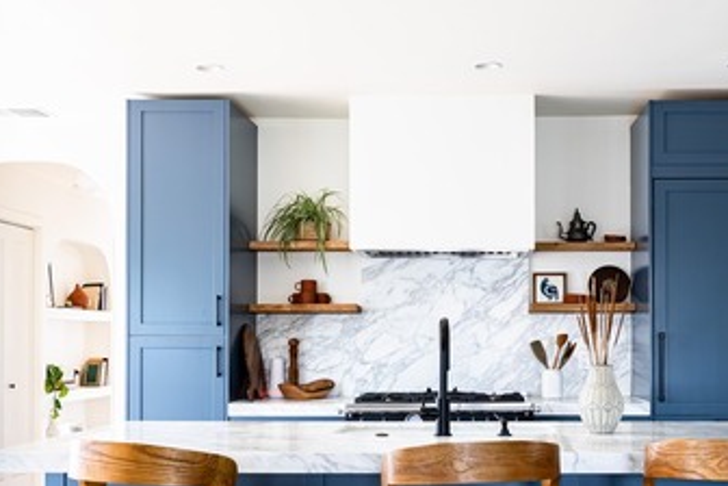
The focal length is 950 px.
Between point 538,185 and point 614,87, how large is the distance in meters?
0.82

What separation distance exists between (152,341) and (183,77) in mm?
1301

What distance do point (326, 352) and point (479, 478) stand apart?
10.6 feet

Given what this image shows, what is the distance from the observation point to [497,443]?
2174 mm

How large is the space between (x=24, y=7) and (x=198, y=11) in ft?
2.14

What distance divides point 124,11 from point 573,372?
300cm

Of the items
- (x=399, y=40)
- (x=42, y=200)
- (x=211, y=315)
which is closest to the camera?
(x=399, y=40)

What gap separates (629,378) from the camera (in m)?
5.18

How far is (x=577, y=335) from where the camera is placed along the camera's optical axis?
5291 mm

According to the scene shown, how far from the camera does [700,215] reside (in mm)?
4708

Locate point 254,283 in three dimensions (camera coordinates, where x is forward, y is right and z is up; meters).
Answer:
(5.48, -0.62, -0.24)

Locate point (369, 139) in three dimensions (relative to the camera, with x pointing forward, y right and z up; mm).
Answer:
(4998, 36, 518)

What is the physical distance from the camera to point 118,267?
16.6ft

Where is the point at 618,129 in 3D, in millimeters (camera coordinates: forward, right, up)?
(5403, 1443, 633)

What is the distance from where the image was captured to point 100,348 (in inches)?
325

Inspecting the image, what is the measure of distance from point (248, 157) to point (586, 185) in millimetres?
1896

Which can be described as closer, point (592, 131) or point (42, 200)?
point (592, 131)

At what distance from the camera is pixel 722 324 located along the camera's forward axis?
15.2ft

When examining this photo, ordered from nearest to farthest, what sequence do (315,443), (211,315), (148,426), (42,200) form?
(315,443) < (148,426) < (211,315) < (42,200)

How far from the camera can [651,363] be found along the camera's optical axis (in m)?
4.67

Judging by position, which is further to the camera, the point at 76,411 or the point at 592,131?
the point at 76,411

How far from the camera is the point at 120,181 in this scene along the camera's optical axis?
5.22m

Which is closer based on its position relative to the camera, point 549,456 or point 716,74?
point 549,456
